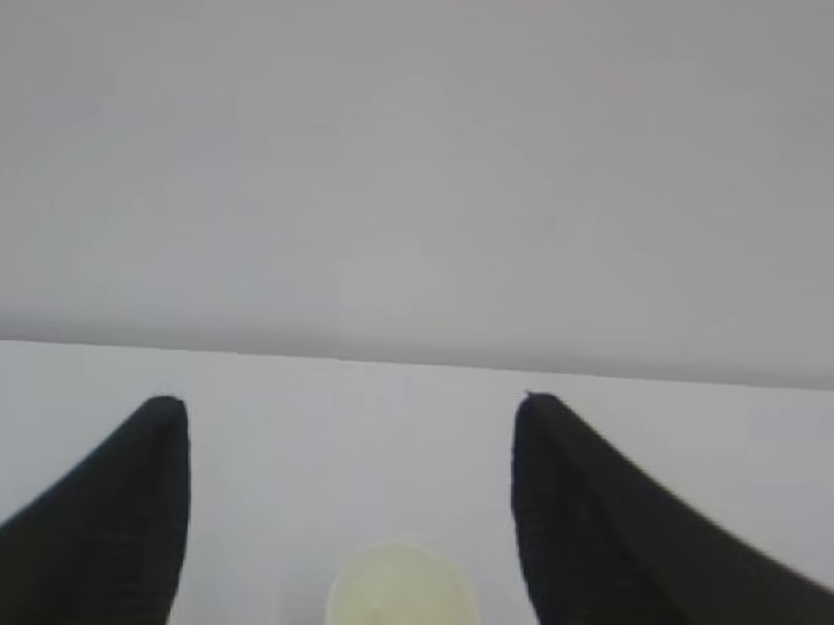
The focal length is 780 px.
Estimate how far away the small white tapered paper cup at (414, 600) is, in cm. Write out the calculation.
Physical size ~ 6.8 cm
Edge pixels: (328, 600), (475, 600)
Size in pixels = 475 - 328 = 147 px
Distance = focal length * physical size / size in pixels = 780 * 6.8 / 147 = 36.1 cm
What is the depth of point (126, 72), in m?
0.506
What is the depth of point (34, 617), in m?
0.067
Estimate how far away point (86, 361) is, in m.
0.574
